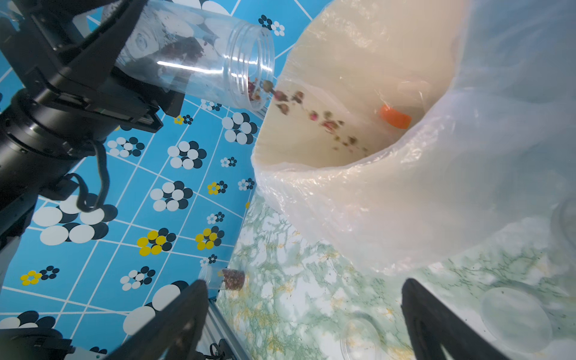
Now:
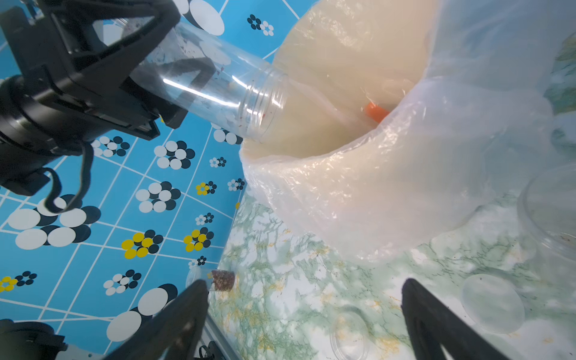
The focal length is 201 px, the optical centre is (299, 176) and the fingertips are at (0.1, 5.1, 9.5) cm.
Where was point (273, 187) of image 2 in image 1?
[286, 196]
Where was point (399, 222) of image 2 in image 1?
[420, 238]
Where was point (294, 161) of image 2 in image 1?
[309, 171]
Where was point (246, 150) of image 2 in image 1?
[258, 155]
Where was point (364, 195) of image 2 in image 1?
[382, 208]
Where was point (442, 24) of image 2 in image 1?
[472, 30]
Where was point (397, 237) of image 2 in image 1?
[416, 252]
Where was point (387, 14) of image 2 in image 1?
[405, 14]
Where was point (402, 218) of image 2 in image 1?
[423, 234]
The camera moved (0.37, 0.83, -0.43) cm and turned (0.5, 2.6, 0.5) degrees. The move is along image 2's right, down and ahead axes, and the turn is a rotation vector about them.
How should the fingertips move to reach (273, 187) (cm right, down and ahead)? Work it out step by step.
Same point in image 1: (286, 196)
Lens distortion: small, but non-square pixels can throw off triangulation
Estimated depth: about 17.4 cm
Right of the camera = (x - centre x) * depth / focal length = (273 - 299) * 17.4 / 201 = -2.3 cm
Down from the camera = (y - centre y) * depth / focal length = (187 - 176) * 17.4 / 201 = 1.0 cm
Offset = (right, down, depth) - fingertips = (-2.3, 1.0, 17.4) - (0.1, 5.1, 9.5) = (-2.4, -4.1, 7.9) cm
Between the fingers? no
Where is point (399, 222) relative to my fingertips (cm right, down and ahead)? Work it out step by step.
Same point in image 1: (420, 238)
Lens distortion: small
Corrected for the turn = (420, 238) rotated by (-0.5, -2.6, -0.5) degrees = (409, 237)
Disparity in y = 237 - 222 = 15 px
Pixels from centre = 237 - 176 = 61 px
Depth = (focal length * move down - pixels from centre * move ahead) / disparity = (201 * 0.83 - 61 * (-0.43)) / 15 = (166.83 - (-26.23)) / 15 = 193.06 / 15 = 12.9 cm
Right of the camera: about 6.4 cm
Down from the camera: about 2.8 cm
Offset = (right, down, depth) - fingertips = (6.4, 2.8, 12.9) - (0.1, 5.1, 9.5) = (6.3, -2.3, 3.4) cm
Between the fingers? no
